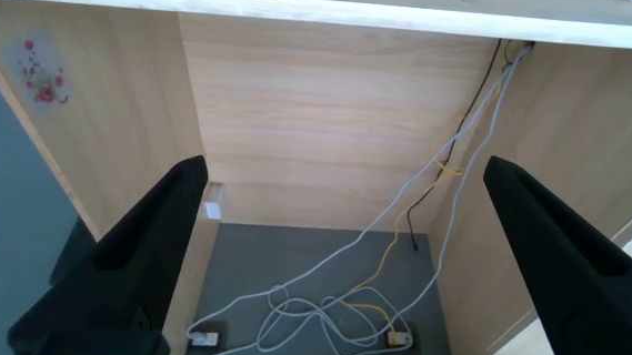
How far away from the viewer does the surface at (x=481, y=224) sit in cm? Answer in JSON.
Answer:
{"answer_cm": 88.1}
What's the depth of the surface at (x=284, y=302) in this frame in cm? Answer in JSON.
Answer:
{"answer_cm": 106.2}
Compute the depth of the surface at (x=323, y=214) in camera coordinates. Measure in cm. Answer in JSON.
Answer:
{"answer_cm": 119.1}
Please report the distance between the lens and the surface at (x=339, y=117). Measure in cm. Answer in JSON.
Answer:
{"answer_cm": 92.4}
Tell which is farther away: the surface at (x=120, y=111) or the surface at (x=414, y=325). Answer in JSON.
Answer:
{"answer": "surface at (x=414, y=325)"}
